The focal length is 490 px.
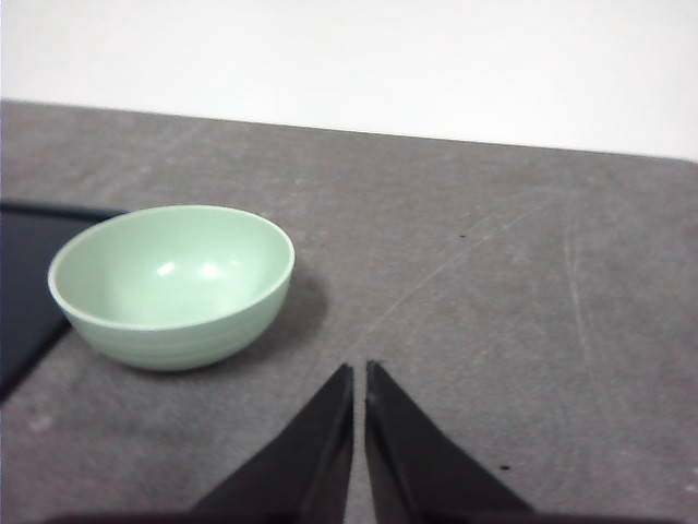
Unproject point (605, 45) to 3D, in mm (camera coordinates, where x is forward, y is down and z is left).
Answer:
(630, -273, -314)

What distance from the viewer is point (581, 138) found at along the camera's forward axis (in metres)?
0.69

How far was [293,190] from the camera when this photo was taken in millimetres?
524

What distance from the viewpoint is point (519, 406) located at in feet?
0.94

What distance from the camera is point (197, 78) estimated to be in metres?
0.68

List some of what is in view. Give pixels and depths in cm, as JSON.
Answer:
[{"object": "green bowl", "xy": [172, 284], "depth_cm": 36.0}]

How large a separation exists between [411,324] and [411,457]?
265mm

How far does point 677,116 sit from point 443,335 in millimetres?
559

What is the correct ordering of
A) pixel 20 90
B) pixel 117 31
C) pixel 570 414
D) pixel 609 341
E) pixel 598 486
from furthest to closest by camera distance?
pixel 20 90 > pixel 117 31 > pixel 609 341 > pixel 570 414 > pixel 598 486

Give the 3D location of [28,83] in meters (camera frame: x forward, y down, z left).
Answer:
(0.701, -0.251, 0.468)

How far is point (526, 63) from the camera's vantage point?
648mm

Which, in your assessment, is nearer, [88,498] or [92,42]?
[88,498]

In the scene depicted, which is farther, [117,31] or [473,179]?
[117,31]

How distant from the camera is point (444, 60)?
65.1cm

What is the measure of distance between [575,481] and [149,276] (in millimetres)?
293

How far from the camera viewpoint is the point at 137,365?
26.4 cm

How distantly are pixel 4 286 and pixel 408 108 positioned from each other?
0.52 meters

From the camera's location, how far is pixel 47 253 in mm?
386
